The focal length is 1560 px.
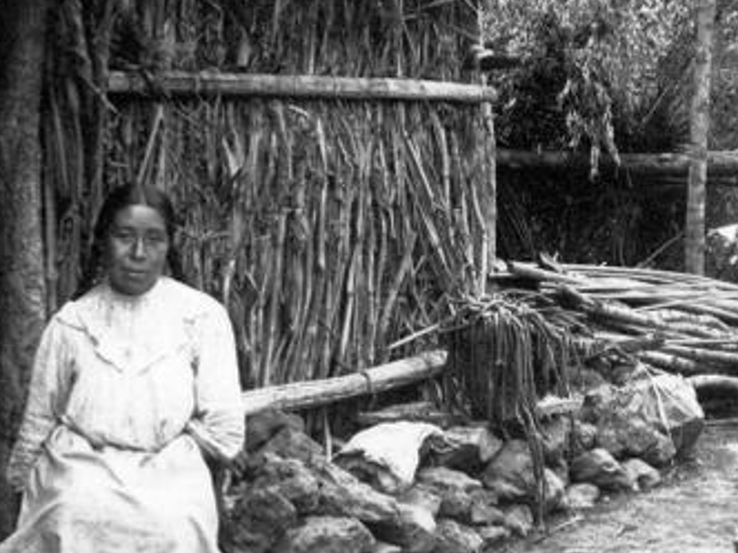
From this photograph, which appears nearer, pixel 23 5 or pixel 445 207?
pixel 23 5

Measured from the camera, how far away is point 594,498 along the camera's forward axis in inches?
277

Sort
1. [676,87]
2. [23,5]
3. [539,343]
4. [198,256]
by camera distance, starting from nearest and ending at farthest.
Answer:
[23,5] < [198,256] < [539,343] < [676,87]

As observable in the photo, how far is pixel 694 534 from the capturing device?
6.46 m

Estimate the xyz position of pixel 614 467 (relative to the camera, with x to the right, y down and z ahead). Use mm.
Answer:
(1133, 885, 7154)

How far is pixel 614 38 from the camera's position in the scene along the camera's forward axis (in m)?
11.1

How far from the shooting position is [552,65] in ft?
35.0

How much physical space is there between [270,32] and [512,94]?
15.9ft

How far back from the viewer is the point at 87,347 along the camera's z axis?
4842 mm

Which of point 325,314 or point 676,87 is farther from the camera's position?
point 676,87

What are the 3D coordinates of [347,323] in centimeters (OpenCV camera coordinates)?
(-9, 20, 669)

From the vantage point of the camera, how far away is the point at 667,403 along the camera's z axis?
302 inches

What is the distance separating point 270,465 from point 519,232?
550cm

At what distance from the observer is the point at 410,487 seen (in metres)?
6.20

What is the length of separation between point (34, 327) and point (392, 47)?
8.12 ft

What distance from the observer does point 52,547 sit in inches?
186

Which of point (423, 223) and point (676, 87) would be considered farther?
point (676, 87)

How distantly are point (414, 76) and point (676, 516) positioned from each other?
231 cm

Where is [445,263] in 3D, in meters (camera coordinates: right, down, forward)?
(0.36, -0.06, 7.24)

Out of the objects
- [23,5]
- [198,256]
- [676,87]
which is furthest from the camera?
[676,87]

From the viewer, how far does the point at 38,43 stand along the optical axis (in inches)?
200

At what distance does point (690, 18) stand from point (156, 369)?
348 inches

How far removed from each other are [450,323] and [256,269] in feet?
3.90
